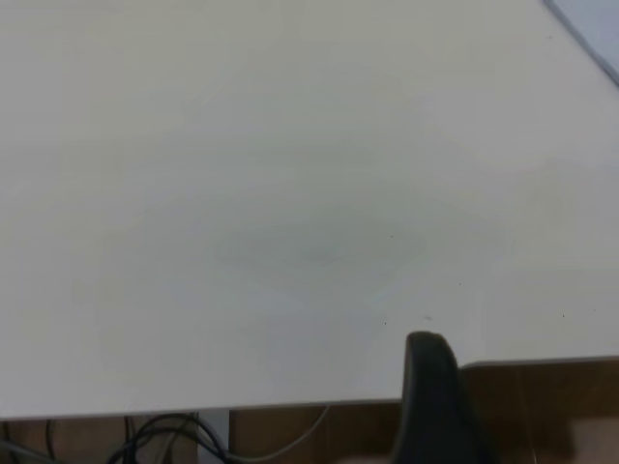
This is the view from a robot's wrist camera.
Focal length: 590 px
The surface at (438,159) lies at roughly 21 inches from the camera.
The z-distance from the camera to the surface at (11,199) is 21 inches.
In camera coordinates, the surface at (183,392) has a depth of 18 inches.
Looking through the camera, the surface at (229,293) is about 20 inches away.
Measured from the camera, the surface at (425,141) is 22 inches away.
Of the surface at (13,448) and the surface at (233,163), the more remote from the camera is the surface at (13,448).
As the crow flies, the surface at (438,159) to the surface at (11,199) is 15 inches.
